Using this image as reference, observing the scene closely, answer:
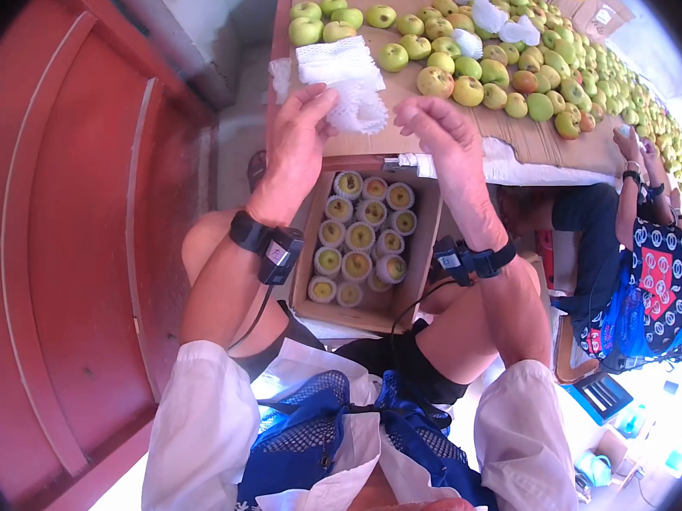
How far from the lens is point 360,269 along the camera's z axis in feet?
2.33

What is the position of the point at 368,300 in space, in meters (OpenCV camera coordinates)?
(0.081, 0.134, 0.772)

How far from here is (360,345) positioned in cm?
54.8

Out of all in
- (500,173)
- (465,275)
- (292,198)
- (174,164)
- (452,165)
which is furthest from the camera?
(174,164)

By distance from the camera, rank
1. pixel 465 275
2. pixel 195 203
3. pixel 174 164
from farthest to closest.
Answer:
pixel 195 203, pixel 174 164, pixel 465 275

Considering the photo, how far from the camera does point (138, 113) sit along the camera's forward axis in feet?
1.40

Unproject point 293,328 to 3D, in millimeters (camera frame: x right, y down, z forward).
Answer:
(-94, 144, 503)

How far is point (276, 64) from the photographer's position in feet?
1.34

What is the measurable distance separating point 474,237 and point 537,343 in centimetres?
17.1

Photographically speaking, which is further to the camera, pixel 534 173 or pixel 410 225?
pixel 410 225

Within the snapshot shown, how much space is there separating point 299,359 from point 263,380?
76mm

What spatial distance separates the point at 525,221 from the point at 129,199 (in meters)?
1.14

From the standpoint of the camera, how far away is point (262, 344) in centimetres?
40.1

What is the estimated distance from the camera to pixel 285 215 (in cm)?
29.7

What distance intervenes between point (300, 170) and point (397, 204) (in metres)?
0.48

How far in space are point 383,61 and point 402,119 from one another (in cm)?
24.0

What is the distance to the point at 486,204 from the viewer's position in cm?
24.6

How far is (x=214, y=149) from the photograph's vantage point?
2.625 ft

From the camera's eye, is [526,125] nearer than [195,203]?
Yes

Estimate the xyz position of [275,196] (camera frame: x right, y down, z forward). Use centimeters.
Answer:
(-7.1, -6.5, 28.0)

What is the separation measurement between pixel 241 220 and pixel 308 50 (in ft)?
1.15

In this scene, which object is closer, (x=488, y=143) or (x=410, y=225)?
(x=488, y=143)

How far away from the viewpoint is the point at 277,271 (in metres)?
0.28
